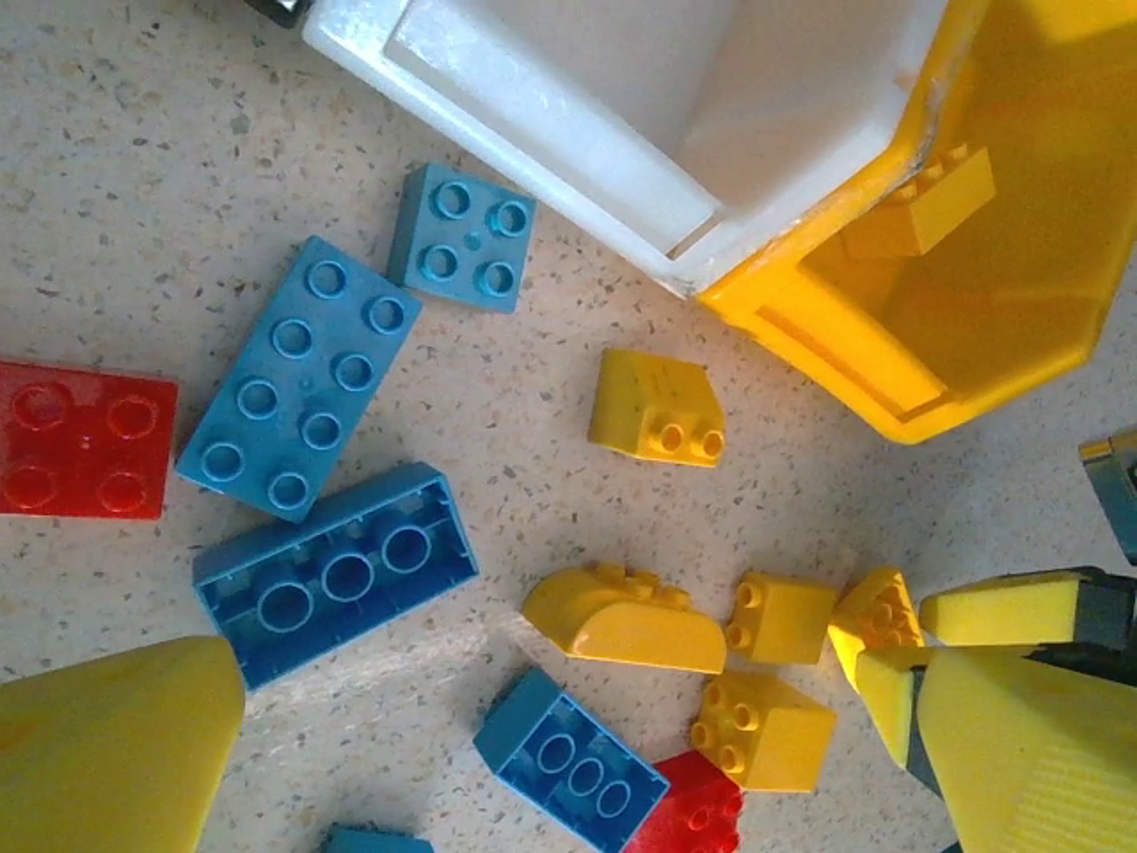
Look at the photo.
> If a robot asked for the rightmost of the curved yellow brick at 622,622 and the red brick at 80,443 picked the curved yellow brick at 622,622, did it make a mistake?
No.
> If I nudge the red brick at 80,443 away from the curved yellow brick at 622,622, which way does it travel in the photo, left or right?
Left.
